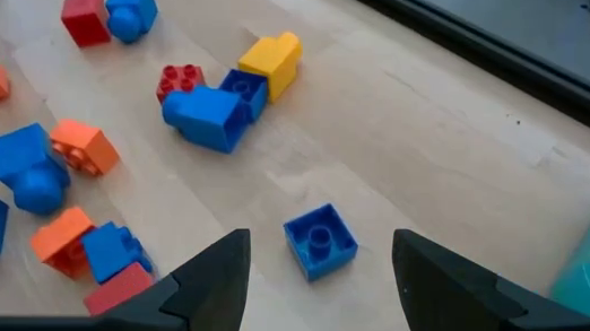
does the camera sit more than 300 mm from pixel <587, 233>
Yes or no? No
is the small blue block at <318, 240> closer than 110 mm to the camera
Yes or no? No
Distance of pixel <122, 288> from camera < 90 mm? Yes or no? No
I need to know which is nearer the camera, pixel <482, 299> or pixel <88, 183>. Pixel <482, 299>
